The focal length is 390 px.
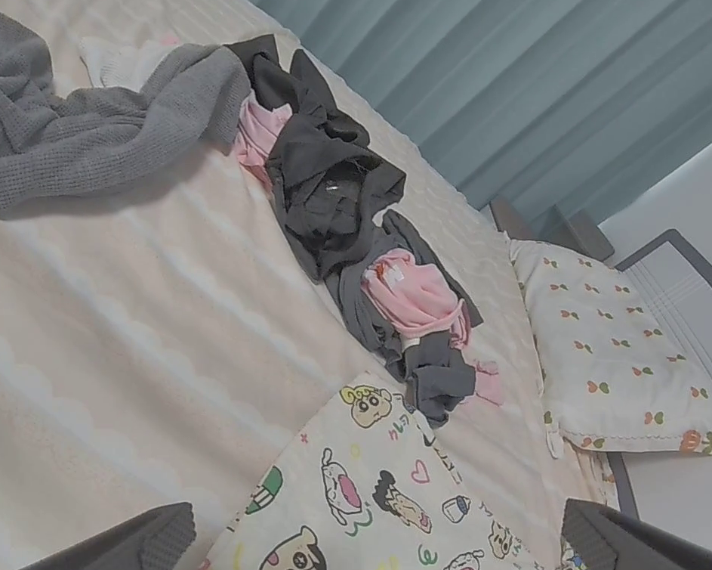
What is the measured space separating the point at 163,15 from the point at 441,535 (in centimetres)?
80.4

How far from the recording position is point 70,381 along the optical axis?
7.40 inches

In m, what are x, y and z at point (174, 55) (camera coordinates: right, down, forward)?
(-0.184, -0.234, 0.348)

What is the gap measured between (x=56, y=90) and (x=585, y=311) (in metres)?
0.969

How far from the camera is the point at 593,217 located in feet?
4.568

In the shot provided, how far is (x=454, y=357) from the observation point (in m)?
0.429

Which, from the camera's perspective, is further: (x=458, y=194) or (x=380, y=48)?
(x=380, y=48)

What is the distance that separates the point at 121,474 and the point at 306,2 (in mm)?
1401

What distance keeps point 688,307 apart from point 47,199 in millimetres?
1203

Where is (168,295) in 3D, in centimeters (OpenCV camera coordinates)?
(-13.7, 0.7, 27.2)

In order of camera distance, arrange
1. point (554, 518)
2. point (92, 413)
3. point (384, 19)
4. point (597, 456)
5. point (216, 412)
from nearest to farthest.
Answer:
point (92, 413) < point (216, 412) < point (554, 518) < point (597, 456) < point (384, 19)

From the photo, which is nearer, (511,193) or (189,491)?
(189,491)

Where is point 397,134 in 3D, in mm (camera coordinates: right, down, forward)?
(111, -414, 1036)

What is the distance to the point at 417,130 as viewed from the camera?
4.359ft

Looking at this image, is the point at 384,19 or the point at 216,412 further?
the point at 384,19

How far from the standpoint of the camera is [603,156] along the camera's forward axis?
1272mm

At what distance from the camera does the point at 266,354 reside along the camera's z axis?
301 millimetres

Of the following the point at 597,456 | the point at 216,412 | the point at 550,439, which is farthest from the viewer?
the point at 597,456

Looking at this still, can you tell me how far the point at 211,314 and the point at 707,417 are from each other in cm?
83.4

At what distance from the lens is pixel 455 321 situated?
1.356ft

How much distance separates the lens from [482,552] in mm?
299

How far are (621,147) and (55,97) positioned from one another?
5.276ft

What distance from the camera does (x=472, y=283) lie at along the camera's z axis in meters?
0.707
